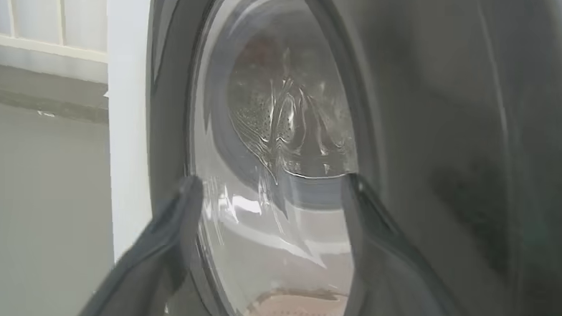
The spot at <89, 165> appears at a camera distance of 1022 mm.
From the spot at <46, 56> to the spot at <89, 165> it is 533 mm.
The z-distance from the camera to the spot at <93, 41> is 1153 mm.
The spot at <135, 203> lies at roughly 539 mm from the camera.
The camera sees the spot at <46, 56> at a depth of 1220 mm.
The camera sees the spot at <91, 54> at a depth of 1178 mm.
